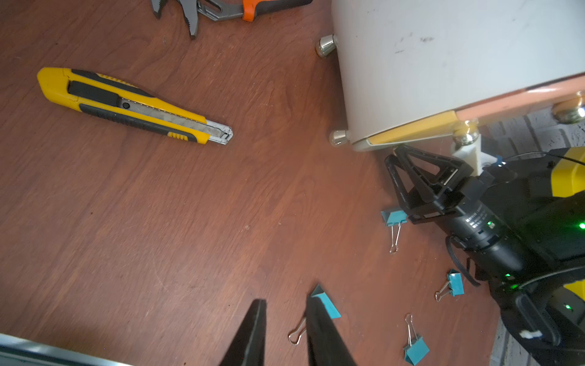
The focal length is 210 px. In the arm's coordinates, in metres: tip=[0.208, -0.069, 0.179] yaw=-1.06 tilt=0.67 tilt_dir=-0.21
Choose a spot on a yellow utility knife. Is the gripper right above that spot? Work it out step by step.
Yellow utility knife: pixel (92, 93)
Where the gripper would land: (222, 234)
Offset right in the picture ≈ -0.116 m
Offset up in the picture ≈ 0.131 m
Picture right, in the arm's axes = (cos(yaw), sin(yaw)) = (cos(-1.06), sin(-1.06)) = (0.489, -0.872)
Picture up, in the arm's axes = (-sin(yaw), cos(yaw)) = (0.872, 0.489)
Move = offset right × picture right + offset up × picture up = -0.116 × (0.489, -0.872) + 0.131 × (0.872, 0.489) = (0.058, 0.165) m
Target = tip + move = (0.208, -0.069) + (0.058, 0.165) = (0.266, 0.096) m
Distance to move = √(0.058² + 0.165²) = 0.175 m
Lined up (within 0.02 m)? 0.175 ≥ 0.02, so no
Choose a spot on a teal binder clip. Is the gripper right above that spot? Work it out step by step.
Teal binder clip: pixel (317, 291)
Where the gripper would land: (222, 234)
Offset right in the picture ≈ 0.136 m
Offset up in the picture ≈ -0.090 m
Picture right, in the arm's axes = (cos(yaw), sin(yaw)) = (cos(-1.06), sin(-1.06)) = (0.489, -0.872)
Picture up, in the arm's axes = (-sin(yaw), cos(yaw)) = (0.872, 0.489)
Move = offset right × picture right + offset up × picture up = 0.136 × (0.489, -0.872) + (-0.090) × (0.872, 0.489) = (-0.012, -0.163) m
Target = tip + move = (0.208, -0.069) + (-0.012, -0.163) = (0.196, -0.232) m
Distance to move = √((-0.012)² + (-0.163)²) = 0.163 m
Lined up (within 0.02 m)? 0.163 ≥ 0.02, so no
